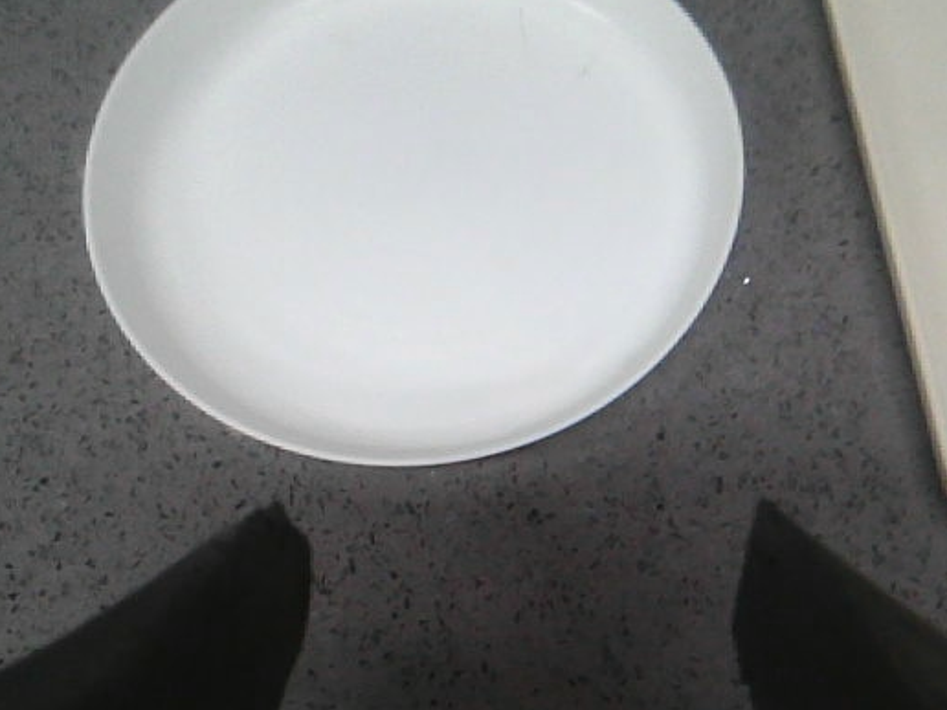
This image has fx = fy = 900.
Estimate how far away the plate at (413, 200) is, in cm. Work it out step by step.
Physical span: about 17.8 cm
Opposite edges: (85, 221), (736, 221)
Apparent span = 736 - 85 = 651 px
Depth = focal length * physical span / apparent span = 900 * 17.8 / 651 = 24.6 cm
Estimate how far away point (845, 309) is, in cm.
25.2
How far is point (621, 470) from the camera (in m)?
0.238
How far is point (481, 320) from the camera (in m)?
0.254
